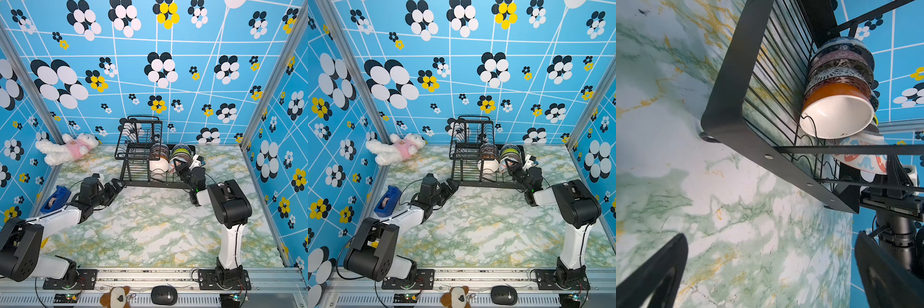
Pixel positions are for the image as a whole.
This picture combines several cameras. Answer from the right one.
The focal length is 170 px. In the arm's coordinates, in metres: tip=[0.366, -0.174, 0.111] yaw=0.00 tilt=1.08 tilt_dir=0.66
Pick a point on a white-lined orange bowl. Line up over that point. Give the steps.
White-lined orange bowl: pixel (837, 118)
Where the gripper would land: (677, 215)
Error right in the image: about 0.261 m
Error up in the image: about 0.123 m
Image right, in the arm's axes = (cos(yaw), sin(yaw)) = (cos(0.00), sin(0.00)) = (1.000, 0.000)
Image up, in the arm's axes = (-sin(yaw), cos(yaw)) = (0.000, 1.000)
Move = error right * image right + error up * image up = 0.261 * (1.000, 0.000) + 0.123 * (0.000, 1.000) = (0.261, 0.123) m
Target = tip + move = (0.366, -0.174) + (0.261, 0.123) = (0.627, -0.051) m
Distance to move = sqrt(0.261^2 + 0.123^2) = 0.289 m
Lined up before the move (within 0.02 m)? 0.289 >= 0.02, so no
